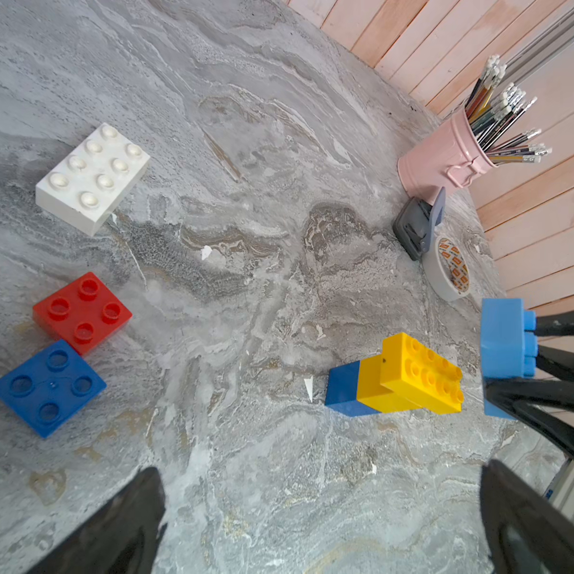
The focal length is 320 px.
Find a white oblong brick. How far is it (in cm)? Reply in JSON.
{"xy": [93, 178], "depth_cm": 19.3}
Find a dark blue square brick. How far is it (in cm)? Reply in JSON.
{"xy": [49, 388], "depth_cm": 15.1}
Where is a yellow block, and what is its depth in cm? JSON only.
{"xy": [398, 380], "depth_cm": 20.3}
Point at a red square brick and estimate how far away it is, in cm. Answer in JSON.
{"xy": [82, 314], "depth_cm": 17.1}
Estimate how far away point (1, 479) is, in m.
0.146
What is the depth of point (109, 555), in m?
0.070
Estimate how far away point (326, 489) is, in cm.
24.9
